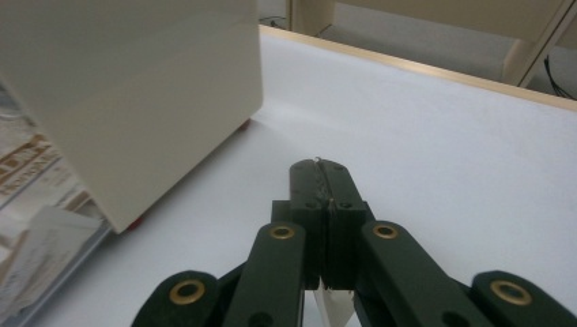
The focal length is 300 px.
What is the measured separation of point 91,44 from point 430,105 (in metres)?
0.29

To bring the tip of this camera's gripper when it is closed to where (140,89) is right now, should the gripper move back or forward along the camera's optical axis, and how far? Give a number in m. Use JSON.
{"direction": "forward", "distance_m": 0.039}

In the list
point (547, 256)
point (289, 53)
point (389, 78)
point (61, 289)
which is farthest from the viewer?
point (289, 53)

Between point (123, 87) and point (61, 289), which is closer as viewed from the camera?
point (123, 87)

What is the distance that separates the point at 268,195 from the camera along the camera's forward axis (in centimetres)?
21.9

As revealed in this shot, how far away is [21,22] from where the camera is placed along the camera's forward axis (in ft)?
0.33

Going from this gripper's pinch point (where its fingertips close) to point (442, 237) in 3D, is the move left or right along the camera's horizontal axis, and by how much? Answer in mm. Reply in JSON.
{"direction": "right", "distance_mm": 96}

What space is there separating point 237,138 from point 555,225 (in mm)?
249

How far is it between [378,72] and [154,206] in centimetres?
28.0

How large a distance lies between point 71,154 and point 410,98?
29.6 centimetres

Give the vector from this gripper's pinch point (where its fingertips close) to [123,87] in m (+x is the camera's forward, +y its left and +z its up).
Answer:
(0.030, 0.089, 0.043)

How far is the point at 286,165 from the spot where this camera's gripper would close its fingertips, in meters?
0.13

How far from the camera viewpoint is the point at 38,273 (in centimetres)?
14.4

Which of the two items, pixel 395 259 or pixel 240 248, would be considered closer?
pixel 395 259

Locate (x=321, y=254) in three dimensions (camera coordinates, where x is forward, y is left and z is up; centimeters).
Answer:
(8.3, -1.0, -2.6)

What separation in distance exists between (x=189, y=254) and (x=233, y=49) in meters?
0.14

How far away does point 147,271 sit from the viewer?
0.18 meters

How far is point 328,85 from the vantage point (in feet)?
1.07

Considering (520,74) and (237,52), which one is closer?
(237,52)

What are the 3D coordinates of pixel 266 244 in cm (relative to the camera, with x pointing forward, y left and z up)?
(6.7, 0.5, -1.8)

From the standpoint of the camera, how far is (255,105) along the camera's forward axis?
0.827ft

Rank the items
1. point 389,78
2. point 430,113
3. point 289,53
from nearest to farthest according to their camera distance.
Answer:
point 430,113
point 389,78
point 289,53

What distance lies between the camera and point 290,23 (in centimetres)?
161.6

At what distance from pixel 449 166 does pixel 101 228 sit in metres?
0.26

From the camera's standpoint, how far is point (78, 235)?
6.10 inches

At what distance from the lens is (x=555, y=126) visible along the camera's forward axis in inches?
11.27

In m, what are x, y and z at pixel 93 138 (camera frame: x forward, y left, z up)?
(0.138, 0.092, 0.012)
